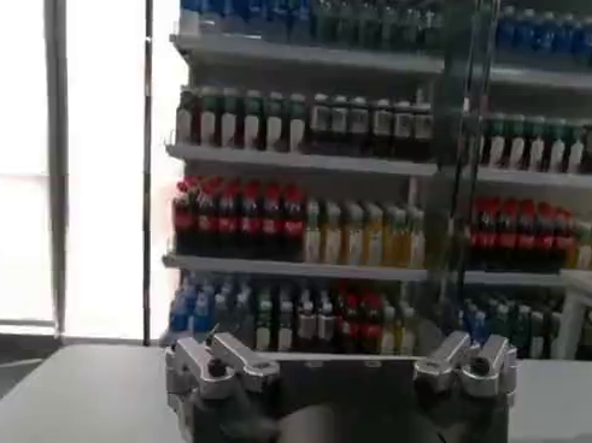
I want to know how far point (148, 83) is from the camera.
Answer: About 1.15 m
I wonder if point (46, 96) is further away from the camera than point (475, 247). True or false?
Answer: True
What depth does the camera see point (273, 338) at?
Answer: About 1.39 m
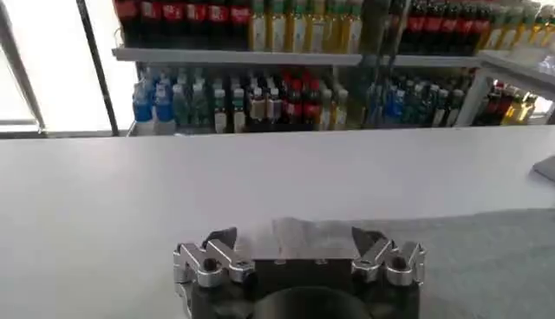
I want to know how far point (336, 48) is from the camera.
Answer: About 1.09 m
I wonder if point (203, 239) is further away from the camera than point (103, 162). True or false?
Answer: False
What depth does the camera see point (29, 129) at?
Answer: About 1.66 m
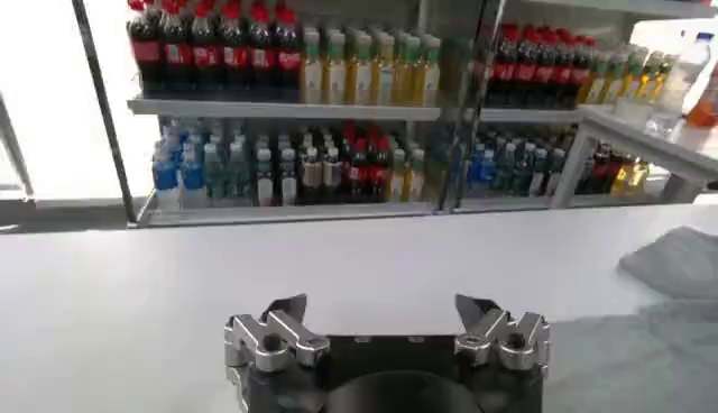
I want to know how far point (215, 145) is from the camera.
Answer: About 1.09 m
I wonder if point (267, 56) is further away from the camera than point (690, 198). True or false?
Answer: False
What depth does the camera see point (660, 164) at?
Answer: About 0.90 m
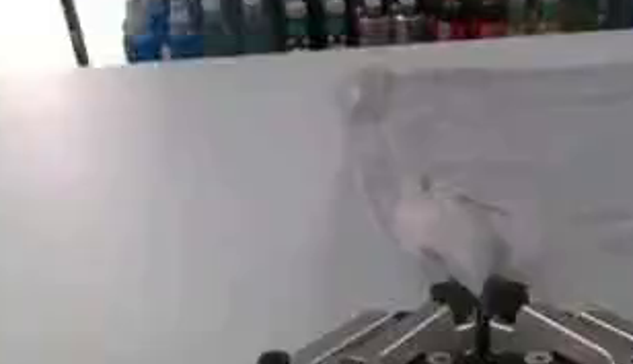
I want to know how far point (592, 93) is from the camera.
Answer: About 0.44 m
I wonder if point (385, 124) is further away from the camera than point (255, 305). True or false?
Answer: True
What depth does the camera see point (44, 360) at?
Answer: About 0.30 m
